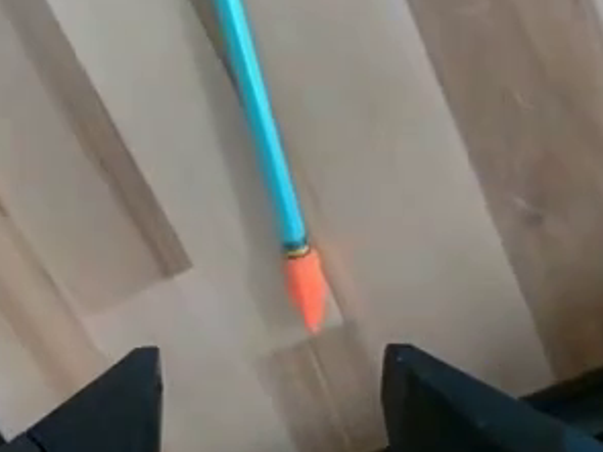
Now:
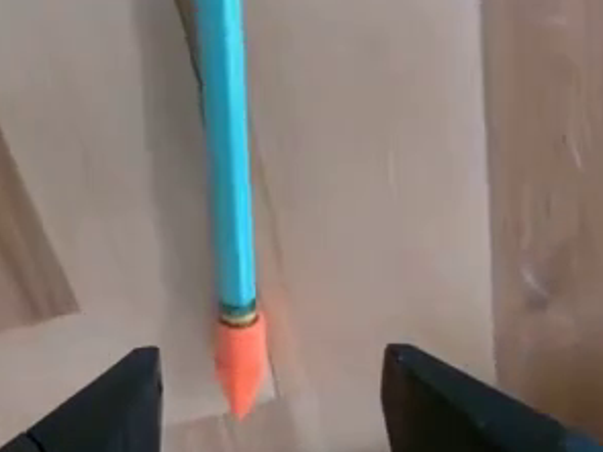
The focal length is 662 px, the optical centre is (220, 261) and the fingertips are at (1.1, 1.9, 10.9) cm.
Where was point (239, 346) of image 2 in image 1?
[302, 275]
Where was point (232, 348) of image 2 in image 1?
[297, 278]
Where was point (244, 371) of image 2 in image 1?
[309, 296]
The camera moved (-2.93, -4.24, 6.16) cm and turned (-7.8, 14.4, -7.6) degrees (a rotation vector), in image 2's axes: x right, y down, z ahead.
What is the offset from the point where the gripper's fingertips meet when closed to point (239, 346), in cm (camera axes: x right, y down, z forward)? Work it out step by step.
Same point in image 1: (302, 275)
Lens distortion: small
Corrected for the turn = (302, 275) rotated by (7.8, -14.4, 7.6) degrees = (138, 184)
Parallax in y = 184 - 346 = -162 px
Pixels from centre = 184 - 261 = -77 px
Depth = (focal length × move down - pixels from centre × move ahead) / parallax = (662 × (-4.24) - (-77) × 6.16) / (-162) = (-2806.88 - (-474.32)) / (-162) = -2332.56 / (-162) = 14.4 cm
Right of the camera = (x - centre x) × depth / focal length = (239 - 220) × 14.4 / 662 = 0.4 cm
Down from the camera = (y - centre y) × depth / focal length = (346 - 261) × 14.4 / 662 = 1.8 cm
Offset = (right, down, depth) - fingertips = (0.4, 1.8, 14.4) - (1.1, 1.9, 10.9) = (-0.7, -0.1, 3.5) cm
Between the fingers? no
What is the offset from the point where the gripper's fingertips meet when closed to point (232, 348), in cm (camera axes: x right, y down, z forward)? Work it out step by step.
Same point in image 1: (297, 278)
Lens distortion: small
Corrected for the turn = (297, 278) rotated by (7.8, -14.4, 7.6) degrees = (133, 186)
Parallax in y = 186 - 348 = -162 px
Pixels from centre = 186 - 261 = -75 px
Depth = (focal length × move down - pixels from centre × move ahead) / parallax = (662 × (-4.24) - (-75) × 6.16) / (-162) = (-2806.88 - (-462)) / (-162) = -2344.88 / (-162) = 14.5 cm
Right of the camera = (x - centre x) × depth / focal length = (232 - 220) × 14.5 / 662 = 0.3 cm
Down from the camera = (y - centre y) × depth / focal length = (348 - 261) × 14.5 / 662 = 1.9 cm
Offset = (right, down, depth) - fingertips = (0.3, 1.9, 14.5) - (1.1, 1.9, 10.9) = (-0.8, 0.0, 3.6) cm
Between the fingers? no
